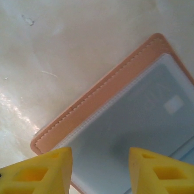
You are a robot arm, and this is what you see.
**Are the gripper and the stitched leather card holder at [104, 89] aligned to within 2 in?**
Yes.

**how much further forward from the jaw tips to the stitched leather card holder at [104, 89]**
Approx. 0.9 in.

